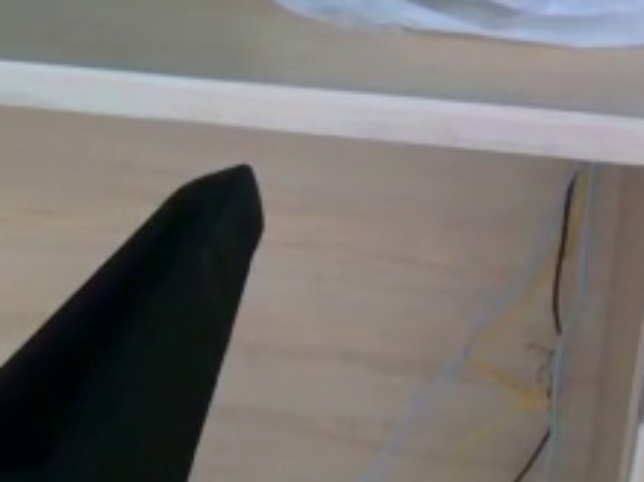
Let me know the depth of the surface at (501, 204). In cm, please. 93.3 cm or so.
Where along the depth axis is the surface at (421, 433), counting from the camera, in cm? 116.4 cm, roughly.
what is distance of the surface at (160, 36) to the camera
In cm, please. About 38.7 cm.
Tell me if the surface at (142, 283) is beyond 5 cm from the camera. Yes
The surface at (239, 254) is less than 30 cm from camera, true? Yes
